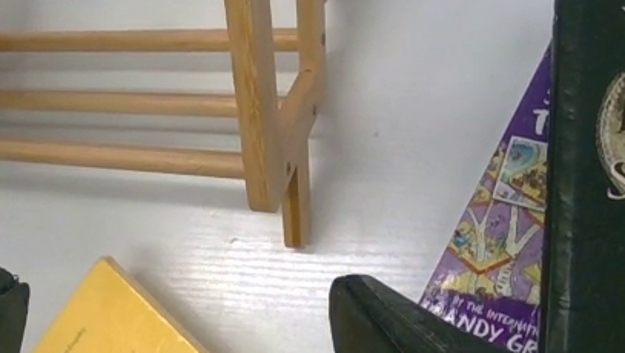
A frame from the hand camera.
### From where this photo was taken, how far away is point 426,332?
~4.3 inches.

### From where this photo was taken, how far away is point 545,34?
~17.5 inches.

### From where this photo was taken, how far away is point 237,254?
~17.4 inches.

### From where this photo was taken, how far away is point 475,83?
~17.5 inches.

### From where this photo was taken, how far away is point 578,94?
~15.5 inches.

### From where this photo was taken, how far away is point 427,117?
~17.5 inches.

